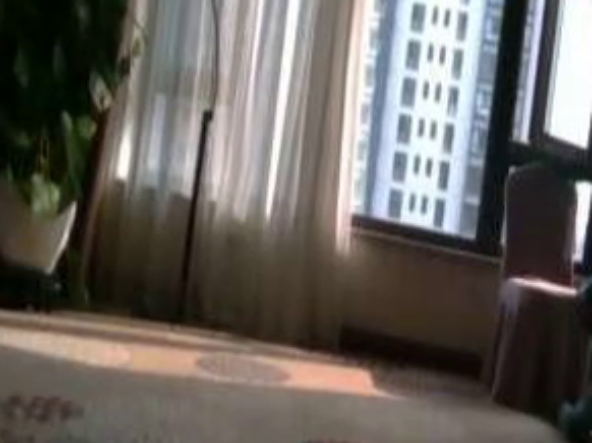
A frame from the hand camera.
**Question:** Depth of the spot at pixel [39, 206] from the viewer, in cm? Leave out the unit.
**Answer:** 292.2

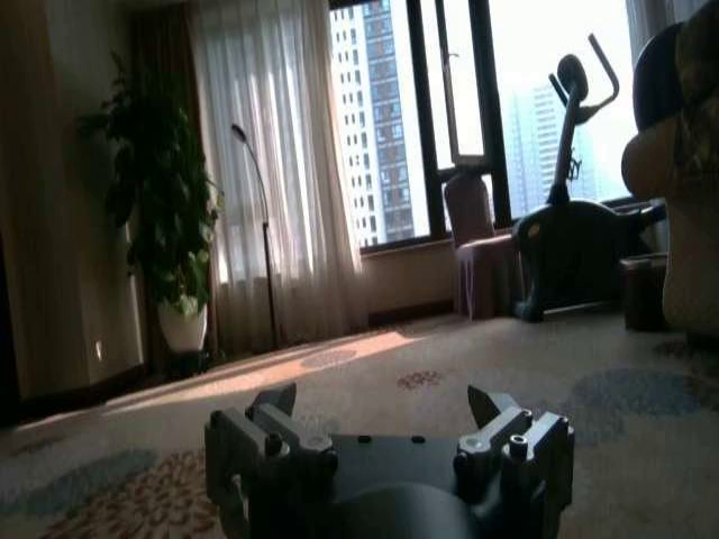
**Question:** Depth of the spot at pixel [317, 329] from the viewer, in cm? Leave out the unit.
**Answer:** 311.6

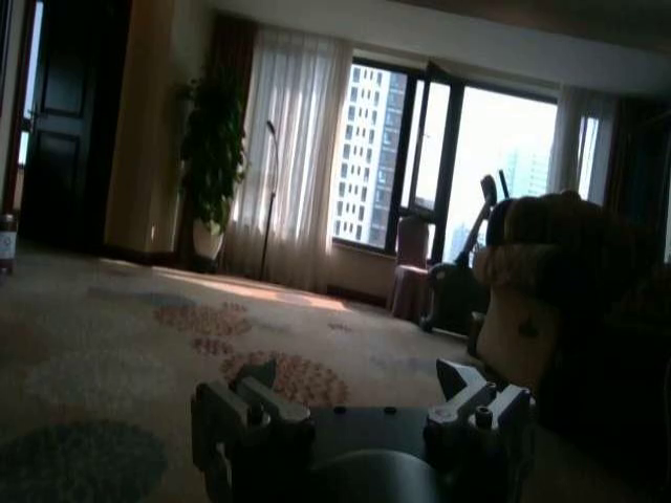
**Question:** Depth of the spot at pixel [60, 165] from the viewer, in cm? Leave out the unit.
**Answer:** 320.1

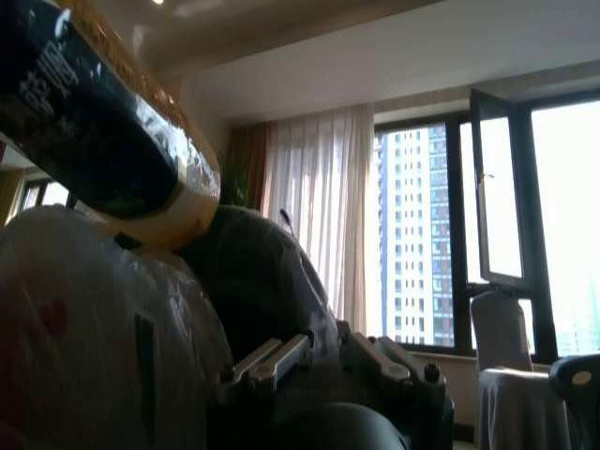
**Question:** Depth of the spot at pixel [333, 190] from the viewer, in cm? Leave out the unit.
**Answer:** 320.4

